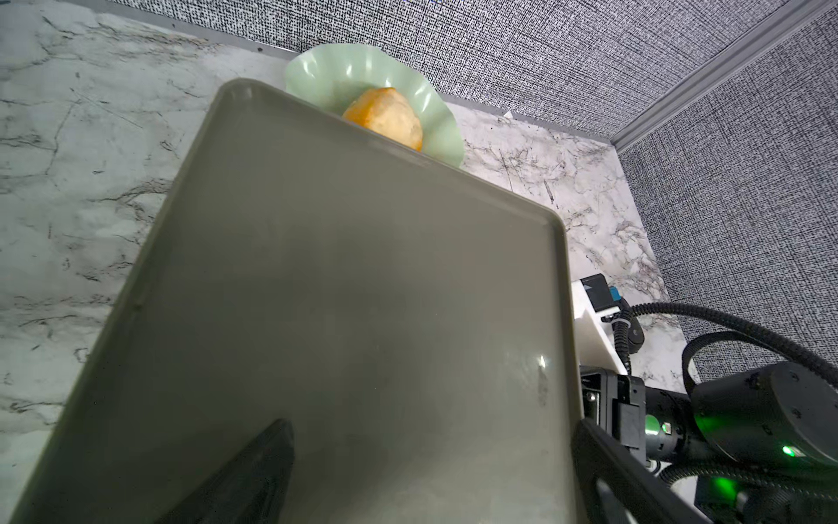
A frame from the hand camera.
1. Tell me whether the jaws would still fall short of the green plate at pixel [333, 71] once pushed 60 cm along their axis. Return a boolean.
false
2. Horizontally speaking, is the green plate right of the tool tip? Return a boolean.
false
3. Teleop check: in the wrist view, should I jog up or down to line up with the green plate, and how far? Give it in cm.
12.5 up
